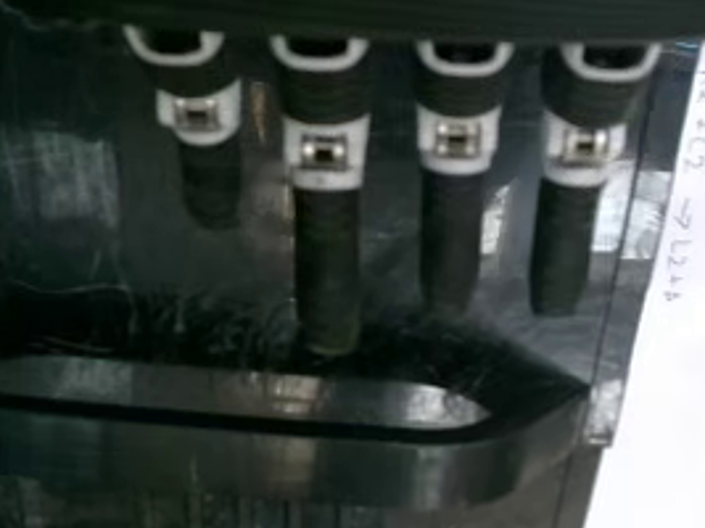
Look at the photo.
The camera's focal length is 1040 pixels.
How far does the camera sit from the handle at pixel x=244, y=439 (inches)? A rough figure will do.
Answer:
11 inches
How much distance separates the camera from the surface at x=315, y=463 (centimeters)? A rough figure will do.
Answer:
29 centimeters
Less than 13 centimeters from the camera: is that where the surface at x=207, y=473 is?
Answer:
No
